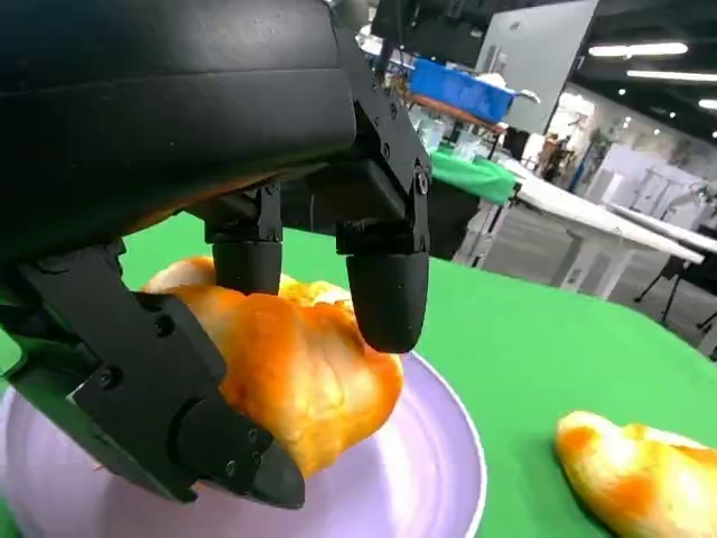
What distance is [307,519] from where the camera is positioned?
0.557ft

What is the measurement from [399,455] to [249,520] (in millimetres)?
80

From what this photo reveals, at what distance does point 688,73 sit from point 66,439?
6.628 meters

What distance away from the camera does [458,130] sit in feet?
3.264

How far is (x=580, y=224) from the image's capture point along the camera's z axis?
1.164 meters

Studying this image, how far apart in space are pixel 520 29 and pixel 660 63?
16.693 ft

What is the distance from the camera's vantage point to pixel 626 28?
5029 mm

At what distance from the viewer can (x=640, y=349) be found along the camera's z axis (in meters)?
0.473

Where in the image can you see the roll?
(297, 376)

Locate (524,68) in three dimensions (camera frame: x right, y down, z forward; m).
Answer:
(0.483, -0.610, 1.320)

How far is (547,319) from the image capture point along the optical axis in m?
0.465

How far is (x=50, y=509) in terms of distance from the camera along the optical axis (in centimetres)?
14.2

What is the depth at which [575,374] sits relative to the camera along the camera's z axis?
1.197ft

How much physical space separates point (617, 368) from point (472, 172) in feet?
2.045

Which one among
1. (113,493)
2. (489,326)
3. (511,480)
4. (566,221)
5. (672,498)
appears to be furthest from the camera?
(566,221)

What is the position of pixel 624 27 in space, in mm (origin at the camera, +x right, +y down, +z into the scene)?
(3003, -2820, 5034)

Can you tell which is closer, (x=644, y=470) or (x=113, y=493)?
(x=113, y=493)

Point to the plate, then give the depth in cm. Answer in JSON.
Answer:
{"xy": [431, 483], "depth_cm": 19.9}

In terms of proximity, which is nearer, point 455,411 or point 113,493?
point 113,493
